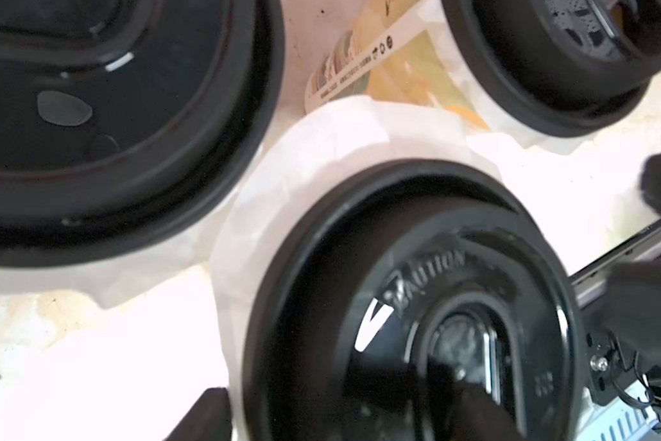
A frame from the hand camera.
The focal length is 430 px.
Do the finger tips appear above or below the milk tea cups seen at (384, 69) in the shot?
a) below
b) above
a
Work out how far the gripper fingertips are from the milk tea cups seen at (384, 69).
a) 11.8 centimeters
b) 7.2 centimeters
a
